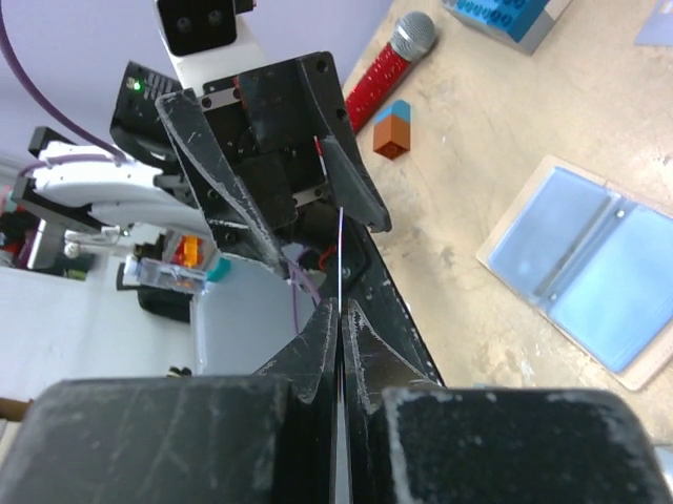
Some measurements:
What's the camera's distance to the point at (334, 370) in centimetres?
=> approx. 8.6 cm
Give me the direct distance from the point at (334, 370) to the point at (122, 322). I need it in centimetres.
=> approx. 300.9 cm
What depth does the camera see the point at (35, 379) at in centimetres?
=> approx. 217.9 cm
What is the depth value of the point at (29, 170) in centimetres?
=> approx. 45.0 cm
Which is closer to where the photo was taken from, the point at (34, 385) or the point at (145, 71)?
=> the point at (145, 71)
